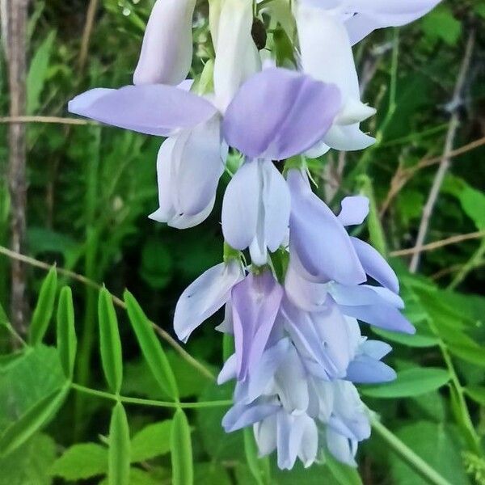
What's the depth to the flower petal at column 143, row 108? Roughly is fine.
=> Roughly 11 cm
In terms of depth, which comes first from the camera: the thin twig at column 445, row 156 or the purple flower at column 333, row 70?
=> The purple flower
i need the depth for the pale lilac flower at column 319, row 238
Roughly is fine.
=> Roughly 12 cm
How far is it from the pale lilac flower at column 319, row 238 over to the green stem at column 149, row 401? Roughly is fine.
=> Roughly 5 cm
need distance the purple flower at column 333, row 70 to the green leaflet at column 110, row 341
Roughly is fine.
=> Roughly 5 cm
